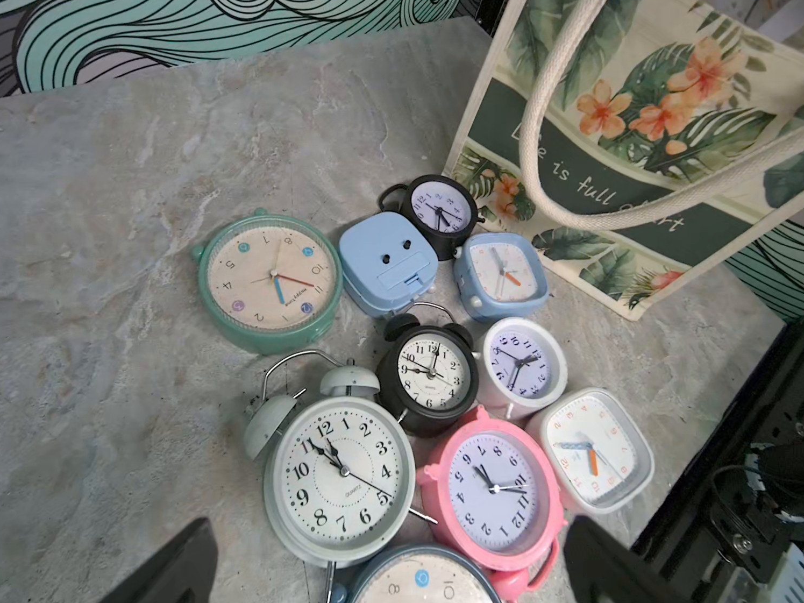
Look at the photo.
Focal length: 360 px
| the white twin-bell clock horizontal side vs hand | left |
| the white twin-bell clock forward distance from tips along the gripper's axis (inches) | 5 |
